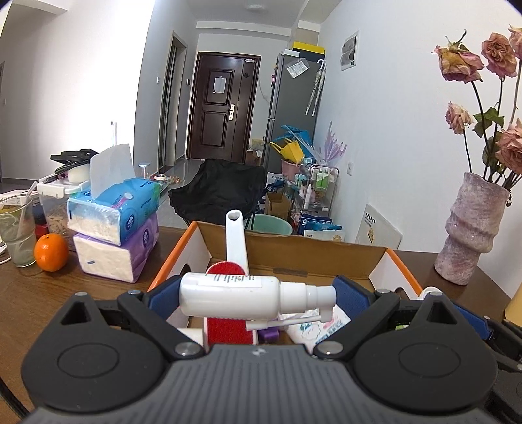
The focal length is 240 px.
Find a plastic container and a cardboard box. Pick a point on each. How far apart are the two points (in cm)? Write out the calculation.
Plastic container: at (55, 193), depth ≈ 28.1 cm
Cardboard box: at (278, 205), depth ≈ 214.5 cm
Difference across the image ≈ 48.6 cm
Depth difference = 214.5 − 28.1 = 186.4 cm
Straight-line distance = √(difference across the image² + depth difference²) = √(48.6² + 186.4²) = 192.6 cm
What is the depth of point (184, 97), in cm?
368.4
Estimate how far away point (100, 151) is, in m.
2.212
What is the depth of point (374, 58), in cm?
128.5
